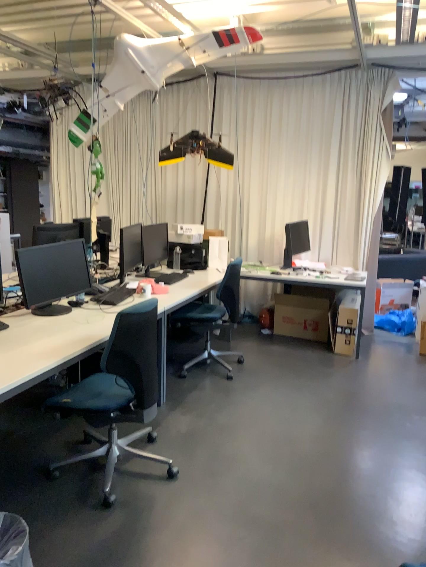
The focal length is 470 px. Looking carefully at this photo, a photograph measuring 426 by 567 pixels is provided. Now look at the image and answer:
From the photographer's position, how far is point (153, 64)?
151 inches

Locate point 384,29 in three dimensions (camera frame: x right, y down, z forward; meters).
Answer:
(1.51, -2.25, 4.19)

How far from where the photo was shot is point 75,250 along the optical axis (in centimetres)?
311

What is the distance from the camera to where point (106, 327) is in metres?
2.72

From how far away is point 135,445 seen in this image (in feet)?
9.10

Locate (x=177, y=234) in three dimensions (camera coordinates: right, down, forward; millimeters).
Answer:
(-379, -490, 4914)

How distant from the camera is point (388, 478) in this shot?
260cm

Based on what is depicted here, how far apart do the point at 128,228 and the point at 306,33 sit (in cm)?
250

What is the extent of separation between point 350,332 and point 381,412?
1.23 meters

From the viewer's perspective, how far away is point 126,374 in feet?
7.86

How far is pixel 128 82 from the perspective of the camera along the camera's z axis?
12.8 feet

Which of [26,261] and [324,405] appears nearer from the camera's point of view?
[26,261]

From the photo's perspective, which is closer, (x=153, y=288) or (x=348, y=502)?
(x=348, y=502)

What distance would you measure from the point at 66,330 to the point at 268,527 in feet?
4.82

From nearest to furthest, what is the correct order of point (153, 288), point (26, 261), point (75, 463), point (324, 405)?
point (75, 463)
point (26, 261)
point (324, 405)
point (153, 288)

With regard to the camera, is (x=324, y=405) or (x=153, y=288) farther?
(x=153, y=288)

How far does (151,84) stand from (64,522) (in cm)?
335

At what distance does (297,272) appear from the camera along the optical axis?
473cm

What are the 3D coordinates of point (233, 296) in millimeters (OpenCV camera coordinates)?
(177, 139, 4379)

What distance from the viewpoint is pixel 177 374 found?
390 cm

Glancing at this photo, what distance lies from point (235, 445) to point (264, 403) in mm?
647

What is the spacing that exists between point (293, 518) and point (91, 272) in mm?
2165

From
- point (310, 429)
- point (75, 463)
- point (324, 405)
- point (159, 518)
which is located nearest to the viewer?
point (159, 518)
